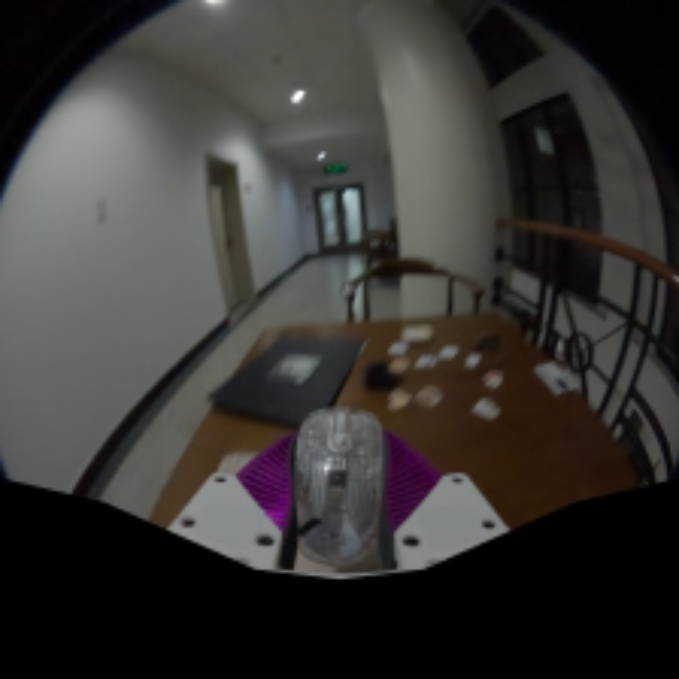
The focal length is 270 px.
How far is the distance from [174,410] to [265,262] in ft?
10.445

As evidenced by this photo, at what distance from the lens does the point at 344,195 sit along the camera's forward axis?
19.754 feet

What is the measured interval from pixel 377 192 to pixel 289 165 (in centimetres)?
227.1

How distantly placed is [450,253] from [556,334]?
0.816 meters

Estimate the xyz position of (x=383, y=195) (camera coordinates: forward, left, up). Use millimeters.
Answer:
(5892, -1084, 3573)

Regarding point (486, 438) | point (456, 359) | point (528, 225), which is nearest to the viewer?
point (486, 438)

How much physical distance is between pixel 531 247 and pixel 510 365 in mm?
5715

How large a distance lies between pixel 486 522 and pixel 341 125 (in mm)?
4741

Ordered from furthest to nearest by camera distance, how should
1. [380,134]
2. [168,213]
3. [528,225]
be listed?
[380,134] → [168,213] → [528,225]

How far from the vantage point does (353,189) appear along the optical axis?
591.8cm

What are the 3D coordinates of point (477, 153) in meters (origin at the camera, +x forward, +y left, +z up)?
(1.116, -0.819, 1.106)

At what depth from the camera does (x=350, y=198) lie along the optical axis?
6.031 meters

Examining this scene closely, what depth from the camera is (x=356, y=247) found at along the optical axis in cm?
664.0

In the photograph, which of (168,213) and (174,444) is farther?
(168,213)

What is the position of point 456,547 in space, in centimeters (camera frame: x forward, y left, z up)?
(6.2, -4.0, -7.2)

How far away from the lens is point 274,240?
457.4cm

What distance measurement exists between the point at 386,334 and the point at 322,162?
243.68 inches

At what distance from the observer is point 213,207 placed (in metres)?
2.852

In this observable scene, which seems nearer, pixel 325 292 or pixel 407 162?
pixel 407 162

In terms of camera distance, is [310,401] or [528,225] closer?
[310,401]

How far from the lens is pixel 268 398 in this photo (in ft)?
1.459

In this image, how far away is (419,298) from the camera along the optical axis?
1.831 meters

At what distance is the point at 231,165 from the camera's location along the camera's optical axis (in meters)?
2.670
